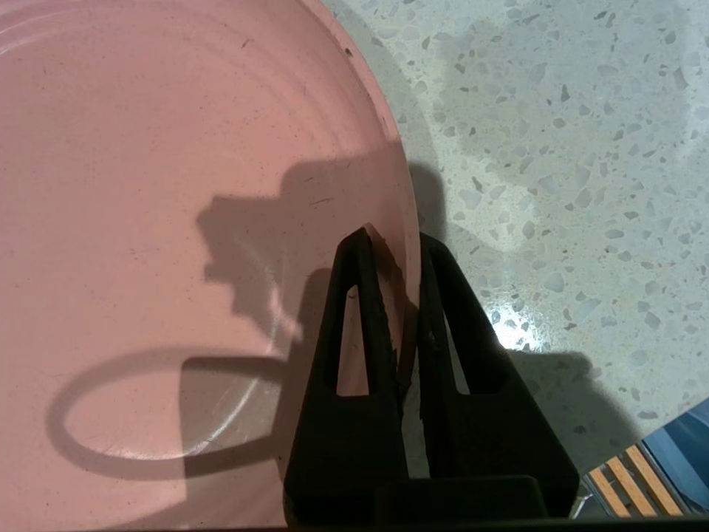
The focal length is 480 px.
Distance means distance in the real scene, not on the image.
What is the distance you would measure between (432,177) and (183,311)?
0.291 feet

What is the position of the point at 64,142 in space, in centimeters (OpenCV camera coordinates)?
(-9.5, -4.1, 15.8)

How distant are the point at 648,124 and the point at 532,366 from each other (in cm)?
7.9

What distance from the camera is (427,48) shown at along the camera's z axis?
15.4 centimetres

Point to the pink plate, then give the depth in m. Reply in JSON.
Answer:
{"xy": [110, 221], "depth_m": 0.156}

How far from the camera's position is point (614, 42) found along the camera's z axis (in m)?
0.14

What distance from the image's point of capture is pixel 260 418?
148 mm

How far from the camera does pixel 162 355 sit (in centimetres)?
15.2

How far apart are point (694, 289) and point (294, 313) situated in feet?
0.38

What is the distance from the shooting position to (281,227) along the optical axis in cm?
14.8

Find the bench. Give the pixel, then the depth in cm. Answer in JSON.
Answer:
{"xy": [628, 148], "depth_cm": 14.0}

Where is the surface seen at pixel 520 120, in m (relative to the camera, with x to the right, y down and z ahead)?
(0.051, -0.044, 0.146)

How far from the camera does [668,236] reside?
0.14 m

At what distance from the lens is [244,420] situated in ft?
0.49

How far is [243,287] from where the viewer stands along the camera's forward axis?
15.0 cm

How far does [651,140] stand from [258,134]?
0.12m
